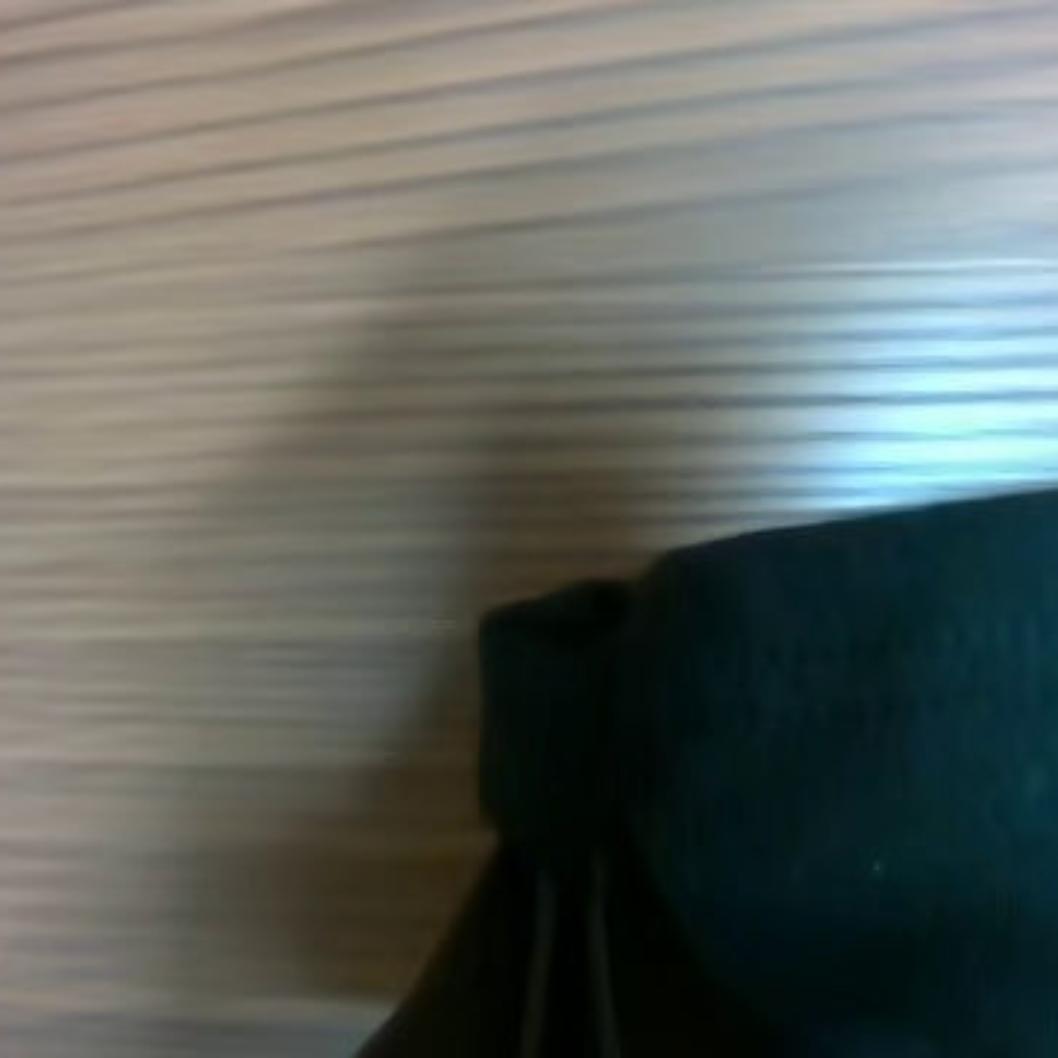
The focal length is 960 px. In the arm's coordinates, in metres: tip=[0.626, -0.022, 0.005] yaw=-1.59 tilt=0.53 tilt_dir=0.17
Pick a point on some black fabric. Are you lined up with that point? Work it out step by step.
Black fabric: pixel (1038, 759)
Where the gripper would land: (576, 846)
Error right in the image ~ 0.045 m
Error up in the image ~ 0.012 m
Image right, in the arm's axes = (cos(yaw), sin(yaw)) = (cos(-1.59), sin(-1.59)) = (-0.019, -1.000)
Image up, in the arm's axes = (-sin(yaw), cos(yaw)) = (1.000, -0.019)
Move = error right * image right + error up * image up = 0.045 * (-0.019, -1.000) + 0.012 * (1.000, -0.019) = (0.011, -0.045) m
Target = tip + move = (0.626, -0.022) + (0.011, -0.045) = (0.637, -0.067) m
Length of the move = sqrt(0.011**2 + (-0.045)**2) = 0.046 m
Lined up (within 0.02 m)? 0.046 >= 0.02, so no
